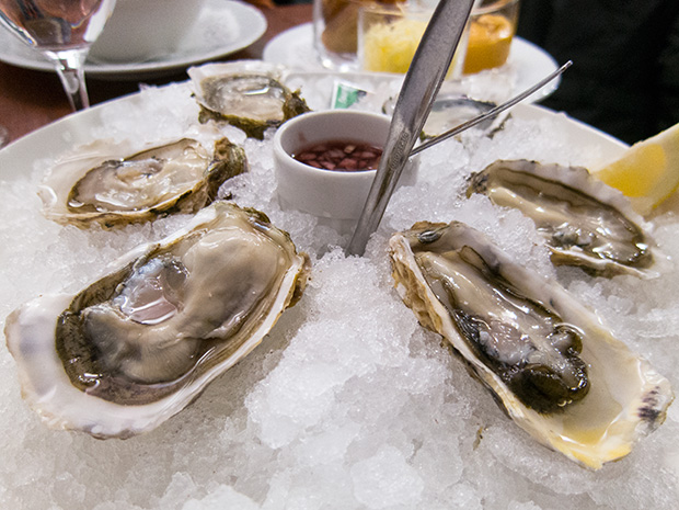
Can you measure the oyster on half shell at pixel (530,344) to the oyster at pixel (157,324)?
113 mm
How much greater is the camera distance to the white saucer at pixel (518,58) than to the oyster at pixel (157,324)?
278 mm
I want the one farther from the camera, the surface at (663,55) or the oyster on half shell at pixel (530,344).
The surface at (663,55)
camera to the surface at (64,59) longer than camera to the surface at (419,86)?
Yes
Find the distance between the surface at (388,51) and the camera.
453 mm
